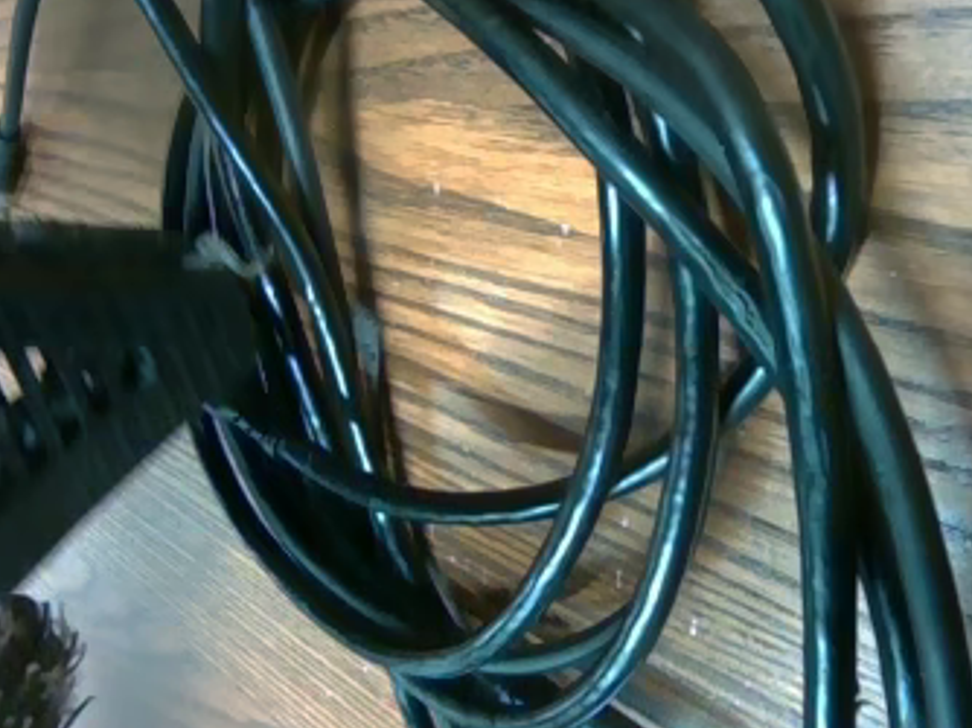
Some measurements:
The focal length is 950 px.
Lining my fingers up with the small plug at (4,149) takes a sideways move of thirteen centimetres left.
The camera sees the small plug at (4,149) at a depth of twenty-three centimetres.
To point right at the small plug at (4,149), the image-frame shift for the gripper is up.
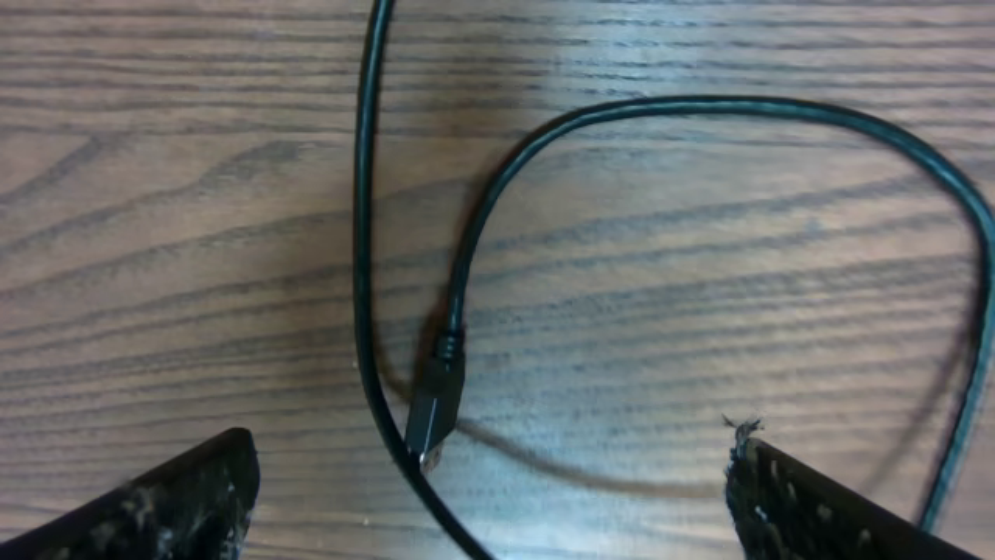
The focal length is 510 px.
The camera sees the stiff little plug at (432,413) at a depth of fourteen centimetres.
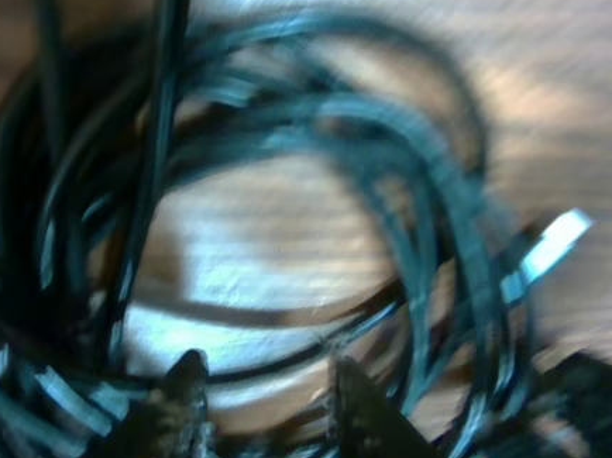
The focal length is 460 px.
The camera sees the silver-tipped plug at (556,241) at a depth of thirteen centimetres.
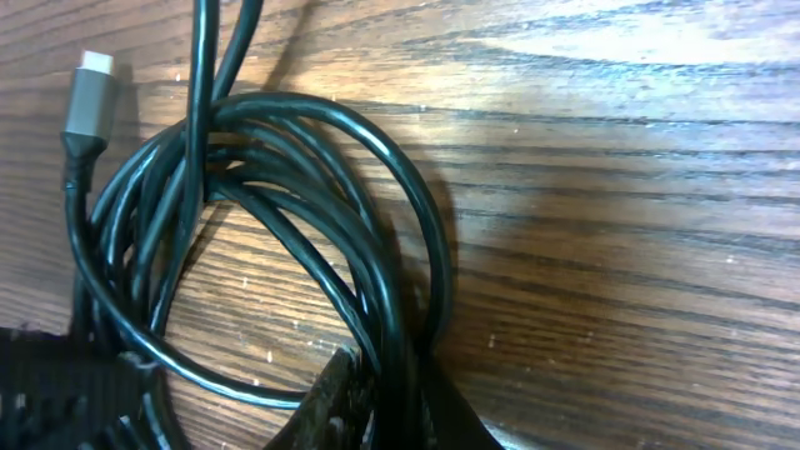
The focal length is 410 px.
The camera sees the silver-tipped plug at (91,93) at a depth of twelve centimetres.
